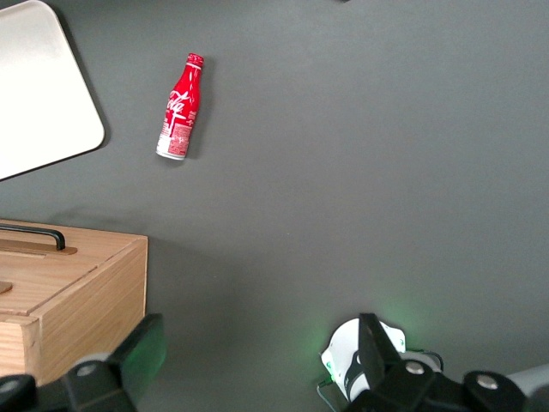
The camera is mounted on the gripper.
| line length the tray at (x=33, y=94) to the bottle at (x=180, y=107) | 28.7cm |
| lens-to-tray at (x=33, y=94) distance | 60.8cm |
| the bottle at (x=180, y=107) depth | 57.6cm |
| depth reading for point (x=355, y=378) | 59.6cm |
